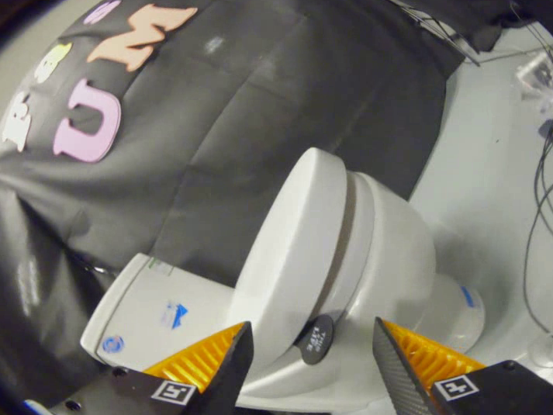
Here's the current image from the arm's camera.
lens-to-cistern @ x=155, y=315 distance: 42 centimeters
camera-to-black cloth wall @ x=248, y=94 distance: 66 centimeters
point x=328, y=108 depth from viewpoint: 68 centimeters
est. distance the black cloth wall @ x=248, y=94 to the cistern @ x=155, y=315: 67 centimeters
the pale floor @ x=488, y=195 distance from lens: 46 centimeters
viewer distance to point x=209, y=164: 71 centimeters
